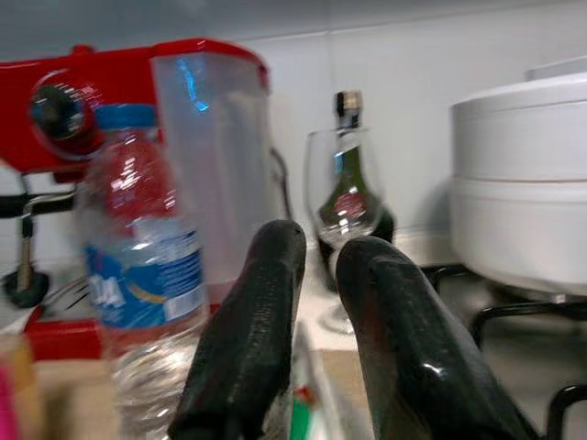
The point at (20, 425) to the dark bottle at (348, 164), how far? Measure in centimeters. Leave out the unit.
33.2
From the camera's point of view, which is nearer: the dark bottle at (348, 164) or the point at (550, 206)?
point at (550, 206)
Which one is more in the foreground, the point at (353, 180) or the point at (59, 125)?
point at (59, 125)
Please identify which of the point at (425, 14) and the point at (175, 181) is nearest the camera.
point at (175, 181)
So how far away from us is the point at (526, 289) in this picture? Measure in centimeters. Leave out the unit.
30.4
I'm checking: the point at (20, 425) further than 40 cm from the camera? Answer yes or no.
no
